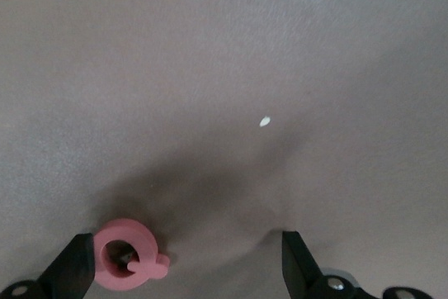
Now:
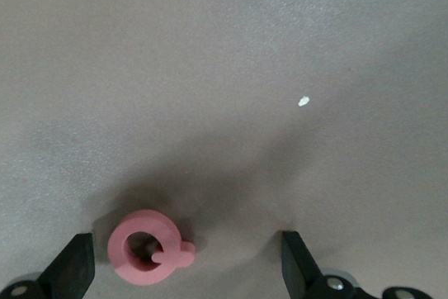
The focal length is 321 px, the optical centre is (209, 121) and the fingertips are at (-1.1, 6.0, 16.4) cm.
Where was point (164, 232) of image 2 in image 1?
[142, 243]
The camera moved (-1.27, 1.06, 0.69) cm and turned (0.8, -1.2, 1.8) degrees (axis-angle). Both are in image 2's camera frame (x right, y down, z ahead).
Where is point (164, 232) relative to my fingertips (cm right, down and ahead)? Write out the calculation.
Same point in image 1: (142, 243)
Lens distortion: small
With the camera's turn undone = (142, 243) rotated by (-0.8, 1.2, -1.8) degrees = (153, 250)
Parallax in y = 250 − 232 = 18 px
Pixels from centre = 250 − 121 = 129 px
Depth = (focal length × move down − pixels from centre × move ahead) ÷ parallax = (321 × 1.06 − 129 × 0.69) ÷ 18 = (340.26 − 89.01) ÷ 18 = 251.25 ÷ 18 = 14.0 cm
Right of the camera = (x − centre x) × depth ÷ focal length = (164 − 209) × 14.0 ÷ 321 = -2.0 cm
Down from the camera = (y − centre y) × depth ÷ focal length = (232 − 121) × 14.0 ÷ 321 = 4.8 cm
From the fingertips = (right, down, depth) − fingertips = (-2.0, 4.8, 14.0) − (-1.1, 6.0, 16.4) = (-0.9, -1.2, -2.4) cm
Between the fingers? maybe
